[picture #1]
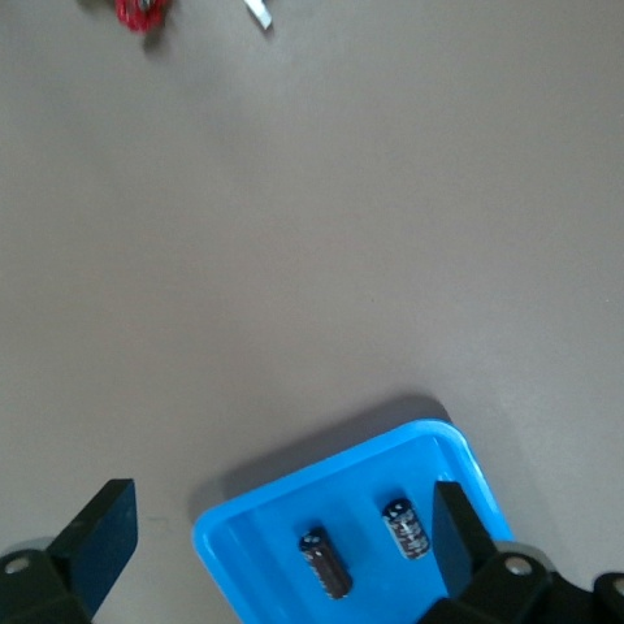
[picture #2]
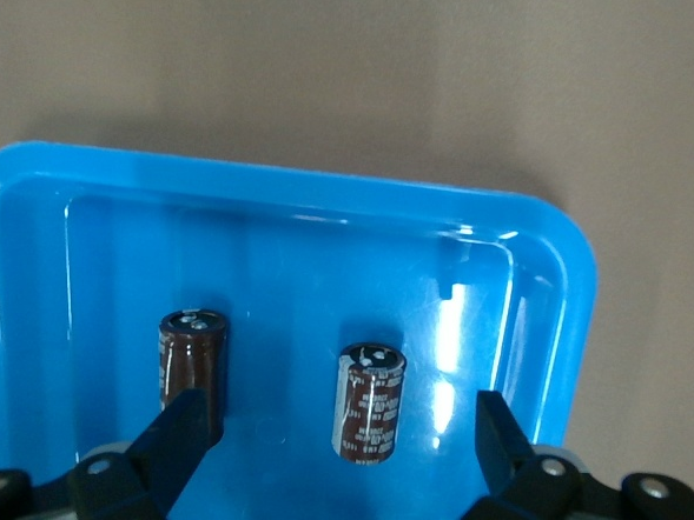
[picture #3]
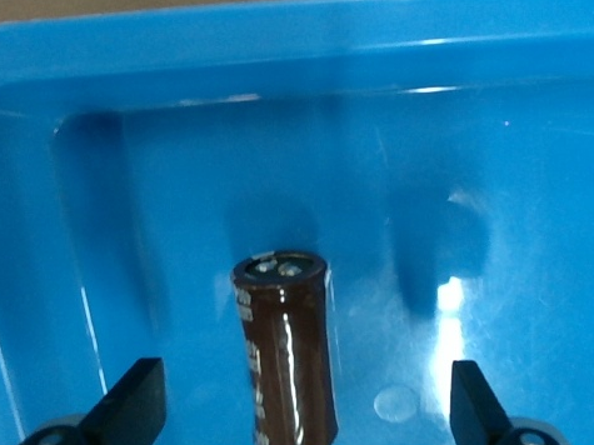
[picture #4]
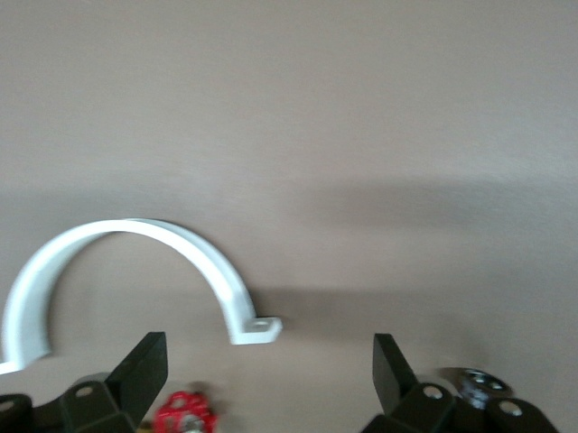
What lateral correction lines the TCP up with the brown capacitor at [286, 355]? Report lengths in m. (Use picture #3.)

0.005 to the left

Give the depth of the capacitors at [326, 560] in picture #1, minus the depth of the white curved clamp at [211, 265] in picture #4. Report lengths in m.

0.239

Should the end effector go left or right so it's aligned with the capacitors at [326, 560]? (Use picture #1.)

right

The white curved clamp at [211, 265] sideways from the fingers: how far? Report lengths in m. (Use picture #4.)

0.040 to the left

